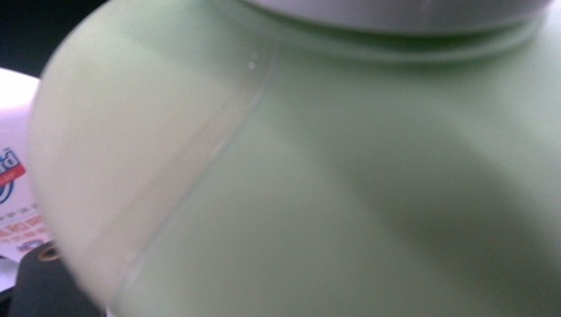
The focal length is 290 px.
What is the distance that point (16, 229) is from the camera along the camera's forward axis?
184 millimetres

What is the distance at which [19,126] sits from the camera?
143 millimetres

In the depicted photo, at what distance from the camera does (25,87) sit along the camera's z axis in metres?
0.144

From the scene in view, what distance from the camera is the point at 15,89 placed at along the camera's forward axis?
0.142 metres
